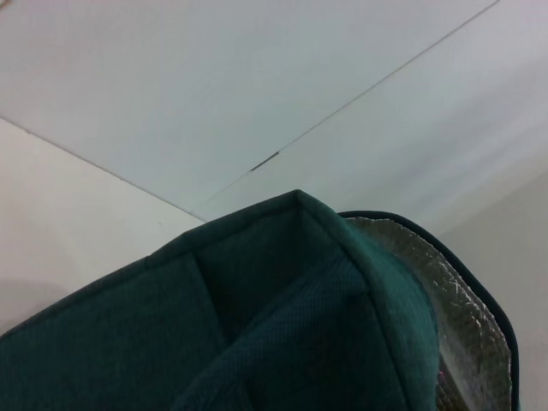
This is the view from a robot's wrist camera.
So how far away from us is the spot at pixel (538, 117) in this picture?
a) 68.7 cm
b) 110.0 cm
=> b
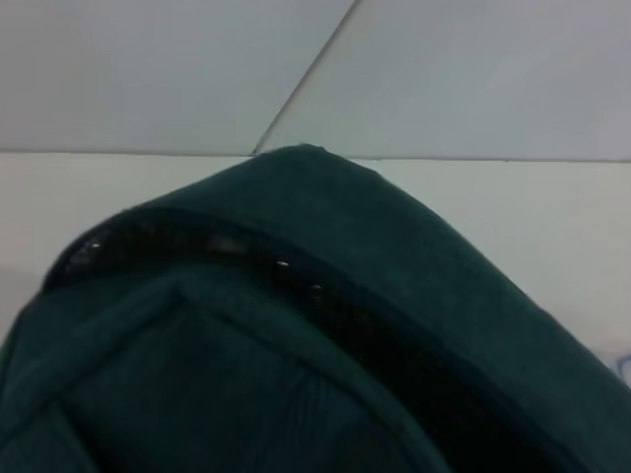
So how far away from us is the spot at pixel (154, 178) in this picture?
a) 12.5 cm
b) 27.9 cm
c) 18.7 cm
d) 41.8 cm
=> d
